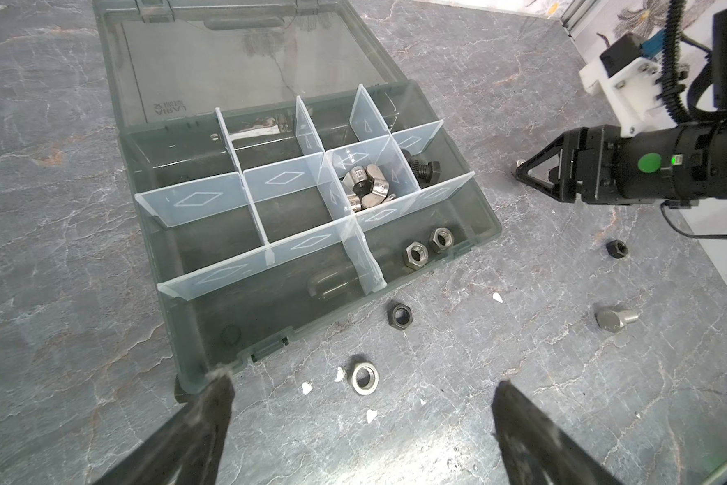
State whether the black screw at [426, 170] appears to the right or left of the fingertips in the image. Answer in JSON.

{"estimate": "right"}

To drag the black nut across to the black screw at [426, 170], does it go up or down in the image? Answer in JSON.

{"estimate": "up"}

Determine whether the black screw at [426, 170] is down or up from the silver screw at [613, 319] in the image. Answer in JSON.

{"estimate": "up"}

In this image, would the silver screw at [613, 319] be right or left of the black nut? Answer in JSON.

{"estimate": "right"}

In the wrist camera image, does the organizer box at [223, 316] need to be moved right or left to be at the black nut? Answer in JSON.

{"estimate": "right"}

